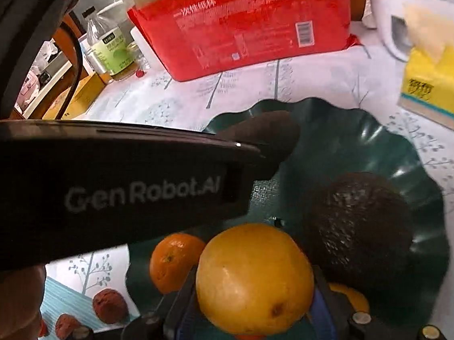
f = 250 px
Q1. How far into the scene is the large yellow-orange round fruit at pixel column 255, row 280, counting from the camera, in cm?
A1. Roughly 8.6cm.

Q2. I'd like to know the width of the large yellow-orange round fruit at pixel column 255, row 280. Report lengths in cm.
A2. Roughly 4.8cm.

